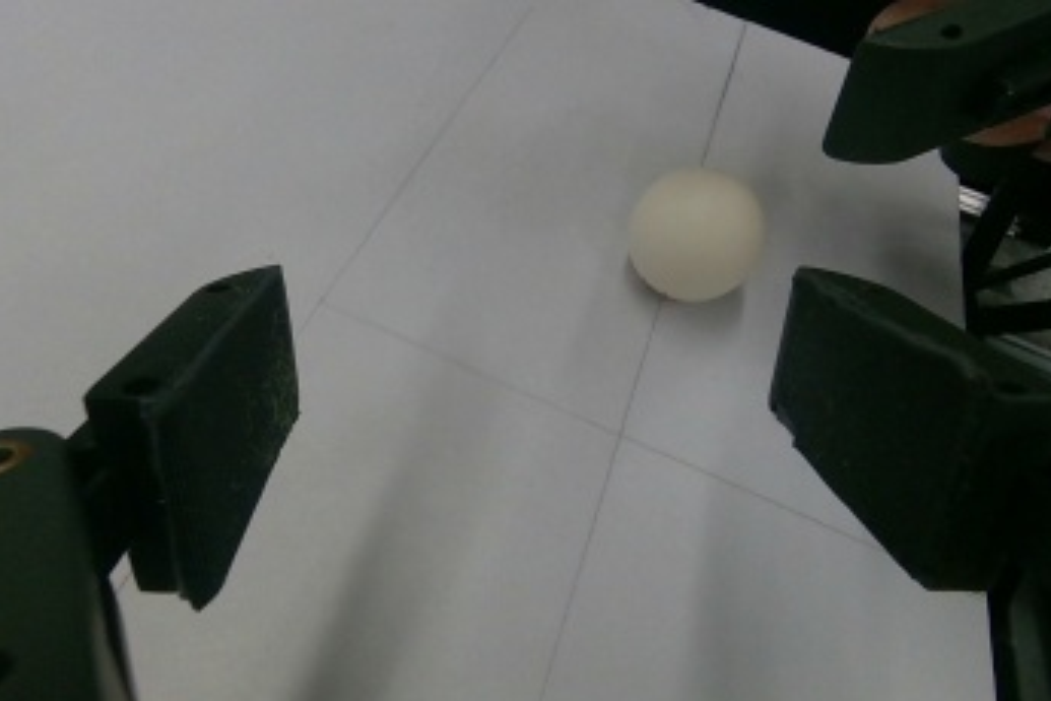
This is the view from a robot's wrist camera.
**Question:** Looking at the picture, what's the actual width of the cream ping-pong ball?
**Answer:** 3.7 cm

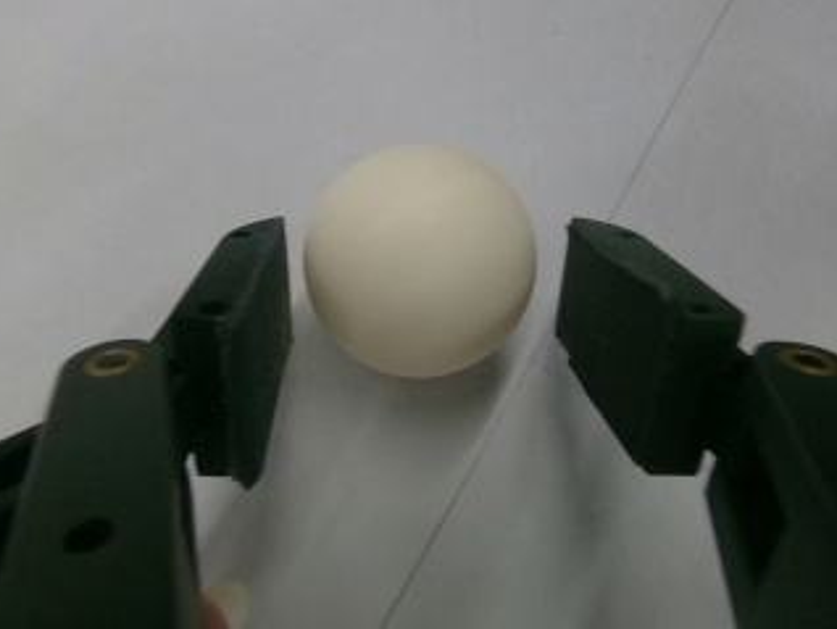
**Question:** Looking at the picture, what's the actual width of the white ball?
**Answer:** 3.6 cm

